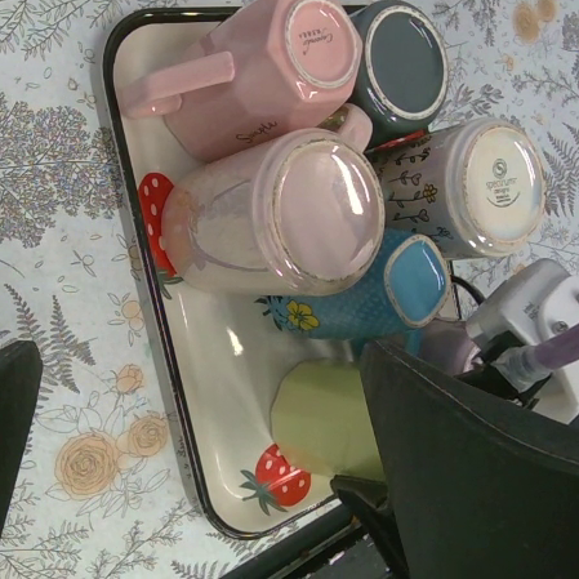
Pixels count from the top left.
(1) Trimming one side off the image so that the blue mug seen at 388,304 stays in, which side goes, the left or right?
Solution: left
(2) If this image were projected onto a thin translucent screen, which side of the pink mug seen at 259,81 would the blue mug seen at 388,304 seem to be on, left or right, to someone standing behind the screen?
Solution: left
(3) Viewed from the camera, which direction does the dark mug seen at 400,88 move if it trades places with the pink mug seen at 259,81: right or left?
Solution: left
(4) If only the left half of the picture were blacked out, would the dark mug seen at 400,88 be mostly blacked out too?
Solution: no
